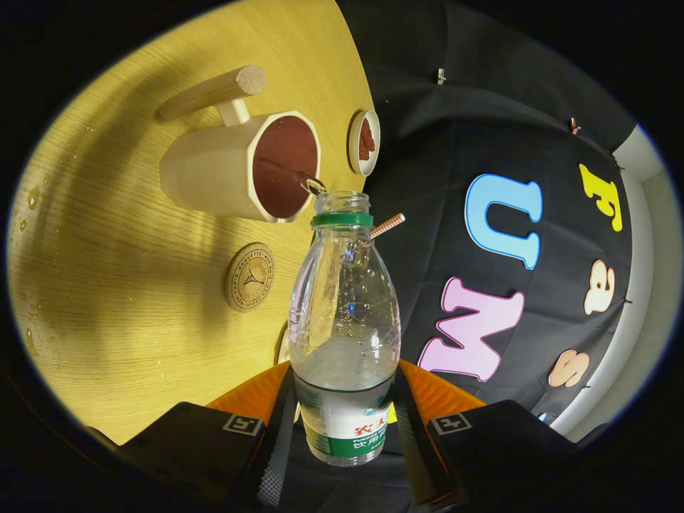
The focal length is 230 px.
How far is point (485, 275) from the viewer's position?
0.59m

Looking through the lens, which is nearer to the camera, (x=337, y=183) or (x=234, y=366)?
(x=234, y=366)

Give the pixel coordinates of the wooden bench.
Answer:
[120,234]

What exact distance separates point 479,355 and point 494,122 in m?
0.99

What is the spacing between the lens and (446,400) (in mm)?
79

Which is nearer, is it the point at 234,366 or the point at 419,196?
the point at 234,366

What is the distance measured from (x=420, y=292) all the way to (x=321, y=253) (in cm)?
59.4

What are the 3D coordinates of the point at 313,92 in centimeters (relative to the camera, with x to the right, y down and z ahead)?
(-5.0, -31.9, 29.6)

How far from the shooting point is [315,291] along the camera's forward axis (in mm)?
100

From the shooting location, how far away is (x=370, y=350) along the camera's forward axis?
9.6 cm

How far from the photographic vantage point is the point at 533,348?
51.5cm

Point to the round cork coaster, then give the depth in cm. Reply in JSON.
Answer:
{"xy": [249, 278], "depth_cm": 27.3}

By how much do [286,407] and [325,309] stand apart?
0.188ft

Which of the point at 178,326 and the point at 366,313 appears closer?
the point at 366,313

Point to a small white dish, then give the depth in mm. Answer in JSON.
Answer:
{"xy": [365, 142], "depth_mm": 535}

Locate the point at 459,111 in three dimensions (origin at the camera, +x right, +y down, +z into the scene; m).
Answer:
(0.461, -0.674, 0.665)

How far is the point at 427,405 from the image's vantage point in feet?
0.26

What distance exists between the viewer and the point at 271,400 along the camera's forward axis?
0.280ft

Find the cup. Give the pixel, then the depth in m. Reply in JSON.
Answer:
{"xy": [241, 167], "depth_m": 0.106}

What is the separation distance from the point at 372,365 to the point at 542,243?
0.78m

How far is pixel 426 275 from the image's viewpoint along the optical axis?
0.64 meters

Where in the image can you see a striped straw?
(387, 226)
